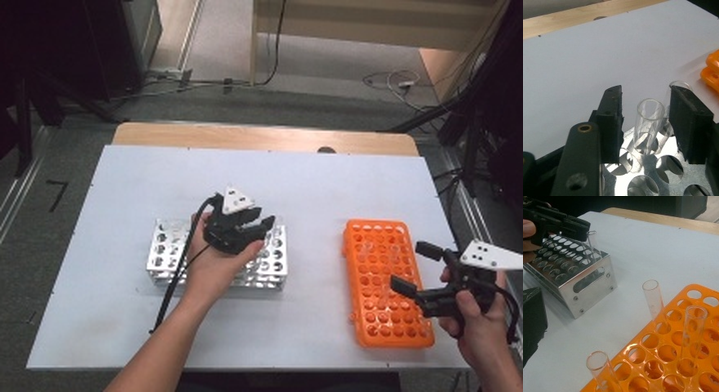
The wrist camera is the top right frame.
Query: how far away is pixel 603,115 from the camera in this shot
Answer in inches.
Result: ~3.0 inches.
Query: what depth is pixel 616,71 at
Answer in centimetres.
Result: ~27.7 centimetres.
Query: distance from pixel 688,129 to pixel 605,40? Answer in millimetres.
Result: ~280 millimetres.
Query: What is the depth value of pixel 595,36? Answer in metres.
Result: ~0.331 metres.
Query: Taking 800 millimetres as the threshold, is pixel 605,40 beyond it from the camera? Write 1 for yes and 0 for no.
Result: 0
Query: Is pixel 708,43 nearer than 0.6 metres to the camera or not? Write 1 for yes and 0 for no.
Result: 1
